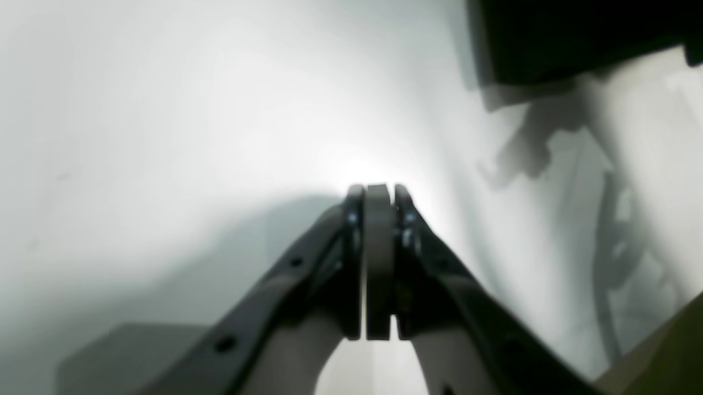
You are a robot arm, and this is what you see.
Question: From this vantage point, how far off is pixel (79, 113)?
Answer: Roughly 0.11 meters.

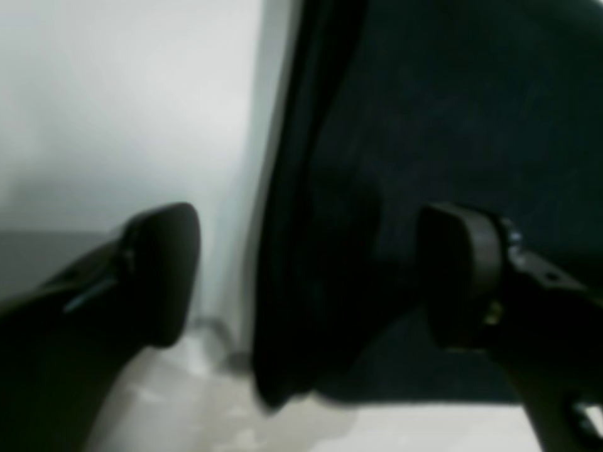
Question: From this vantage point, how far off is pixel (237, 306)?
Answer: Roughly 0.13 meters.

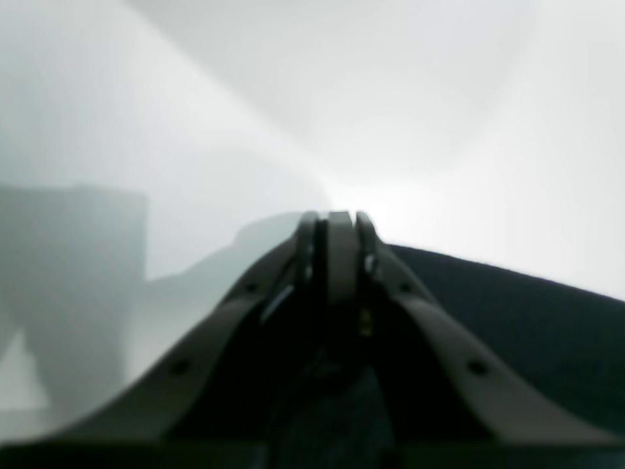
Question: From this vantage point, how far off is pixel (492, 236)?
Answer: Roughly 0.13 meters.

